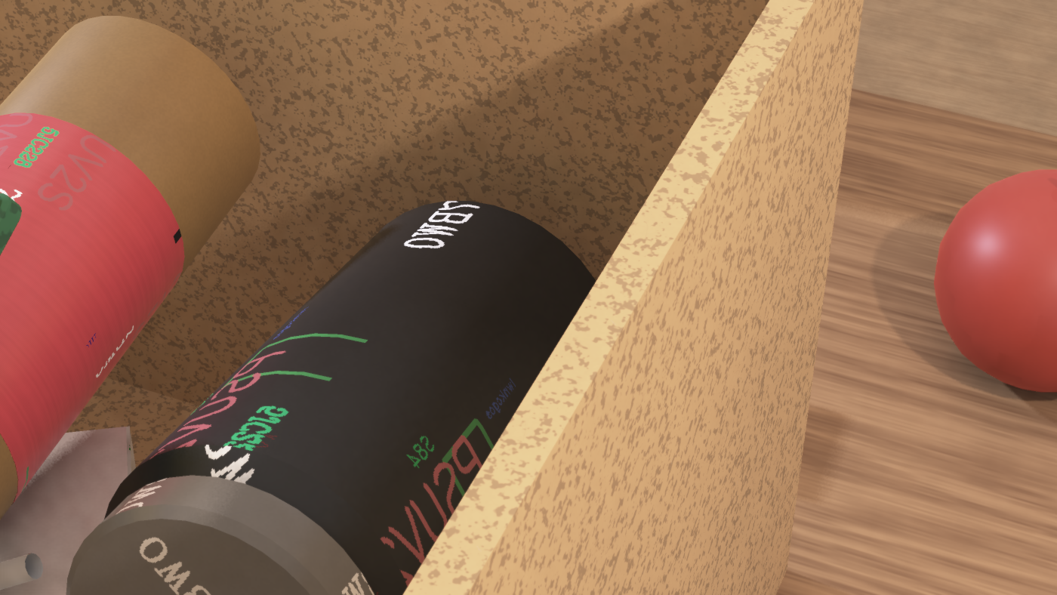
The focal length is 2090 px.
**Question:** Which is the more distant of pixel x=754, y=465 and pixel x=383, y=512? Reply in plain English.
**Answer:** Of pixel x=754, y=465 and pixel x=383, y=512, the more distant from the viewpoint is pixel x=754, y=465.

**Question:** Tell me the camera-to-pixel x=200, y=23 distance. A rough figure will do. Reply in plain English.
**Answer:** The range from the camera to pixel x=200, y=23 is 22 in.

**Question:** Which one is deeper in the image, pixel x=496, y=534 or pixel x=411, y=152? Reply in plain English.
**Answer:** For pixel x=411, y=152 versus pixel x=496, y=534, the deeper object is pixel x=411, y=152.

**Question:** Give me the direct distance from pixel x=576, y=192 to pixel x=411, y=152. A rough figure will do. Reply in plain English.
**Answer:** A straight line from pixel x=576, y=192 to pixel x=411, y=152 would be 2 in long.

